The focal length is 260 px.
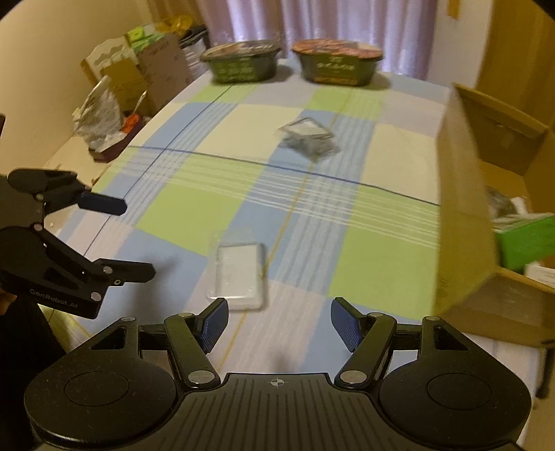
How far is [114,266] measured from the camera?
0.16 meters

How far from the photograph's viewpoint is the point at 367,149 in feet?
1.26

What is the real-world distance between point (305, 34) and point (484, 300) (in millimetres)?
1588

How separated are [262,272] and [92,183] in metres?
1.00

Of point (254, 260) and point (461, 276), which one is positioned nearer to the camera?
point (461, 276)

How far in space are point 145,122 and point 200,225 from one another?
40.77 inches

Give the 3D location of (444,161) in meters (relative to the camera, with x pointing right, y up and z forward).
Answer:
(0.248, 0.118, 0.314)

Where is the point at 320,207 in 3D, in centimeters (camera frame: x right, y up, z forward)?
(5.7, 4.3, 33.5)

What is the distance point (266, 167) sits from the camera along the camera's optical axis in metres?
0.39

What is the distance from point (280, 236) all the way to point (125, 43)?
1.61m

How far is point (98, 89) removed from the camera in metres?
0.80

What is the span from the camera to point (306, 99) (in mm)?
484

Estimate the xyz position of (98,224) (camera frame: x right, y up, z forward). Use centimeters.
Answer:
(-30.4, 2.7, 36.8)

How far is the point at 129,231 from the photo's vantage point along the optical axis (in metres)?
0.35

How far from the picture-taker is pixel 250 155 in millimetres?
405

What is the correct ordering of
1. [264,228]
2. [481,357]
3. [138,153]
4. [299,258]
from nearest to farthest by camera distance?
[481,357]
[299,258]
[264,228]
[138,153]

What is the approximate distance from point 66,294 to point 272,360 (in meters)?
0.20

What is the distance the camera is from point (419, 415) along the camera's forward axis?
1.58 inches

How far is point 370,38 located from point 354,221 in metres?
1.39

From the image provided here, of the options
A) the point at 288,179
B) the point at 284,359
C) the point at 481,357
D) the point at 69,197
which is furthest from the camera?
the point at 288,179

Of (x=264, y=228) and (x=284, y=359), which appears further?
(x=264, y=228)

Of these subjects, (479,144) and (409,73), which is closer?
(479,144)

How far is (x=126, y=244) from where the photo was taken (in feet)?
1.11
